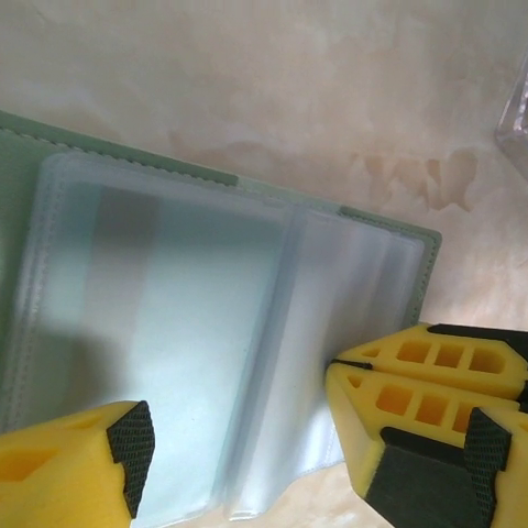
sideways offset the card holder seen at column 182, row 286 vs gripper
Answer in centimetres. 3.1 cm to the left
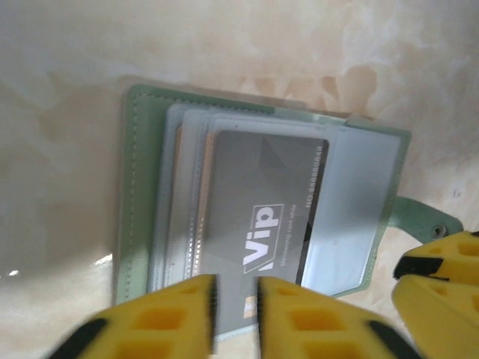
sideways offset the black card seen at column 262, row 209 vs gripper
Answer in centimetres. 1.0 cm to the right
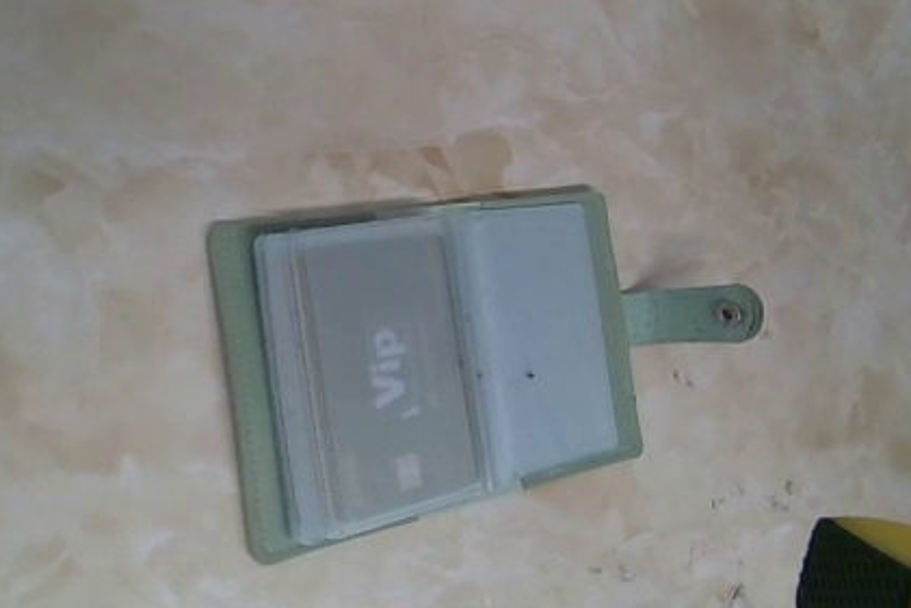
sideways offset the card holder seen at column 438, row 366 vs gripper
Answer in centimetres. 1.8 cm to the right
